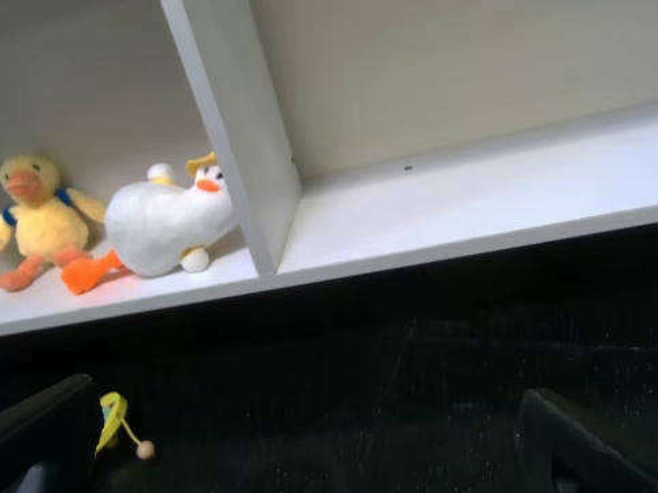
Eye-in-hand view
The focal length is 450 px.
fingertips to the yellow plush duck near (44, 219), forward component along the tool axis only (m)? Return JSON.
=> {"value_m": 0.316}
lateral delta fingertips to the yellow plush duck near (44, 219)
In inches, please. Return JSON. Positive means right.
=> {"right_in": -10.5}
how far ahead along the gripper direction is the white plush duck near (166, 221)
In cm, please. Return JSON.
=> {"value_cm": 23.5}
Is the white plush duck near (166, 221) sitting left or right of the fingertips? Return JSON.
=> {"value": "left"}
